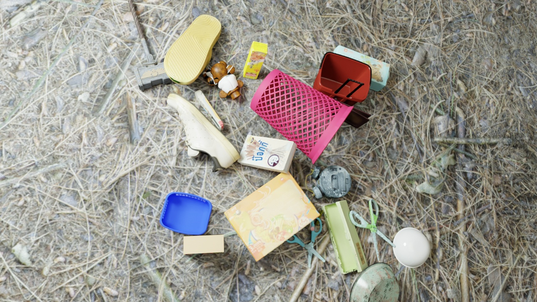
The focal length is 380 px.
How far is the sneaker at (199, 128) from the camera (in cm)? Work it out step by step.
Opposite edges: (167, 96), (233, 163)
Actual size parallel to the image plane ≈ 24.3 cm
Size in pixels = √((233 − 167)² + (163 − 96)²) = 94 px
Distance = focal length × actual size / size in pixels = 380 × 24.3 / 94 = 98.2 cm
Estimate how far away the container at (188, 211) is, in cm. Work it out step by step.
Opposite edges: (162, 208), (209, 219)
Actual size parallel to the image plane ≈ 12.0 cm
Size in pixels = √((209 − 162)² + (219 − 208)²) = 48 px
Distance = focal length × actual size / size in pixels = 380 × 12.0 / 48 = 95.0 cm
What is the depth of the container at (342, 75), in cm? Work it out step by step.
Opposite edges: (318, 71), (369, 89)
Actual size parallel to the image plane ≈ 14.8 cm
Size in pixels = √((369 − 318)² + (89 − 71)²) = 54 px
Distance = focal length × actual size / size in pixels = 380 × 14.8 / 54 = 104.1 cm
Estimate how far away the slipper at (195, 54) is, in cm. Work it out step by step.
Opposite edges: (218, 19), (170, 79)
Actual size parallel to the image plane ≈ 20.9 cm
Size in pixels = √((218 − 170)² + (79 − 19)²) = 77 px
Distance = focal length × actual size / size in pixels = 380 × 20.9 / 77 = 103.1 cm
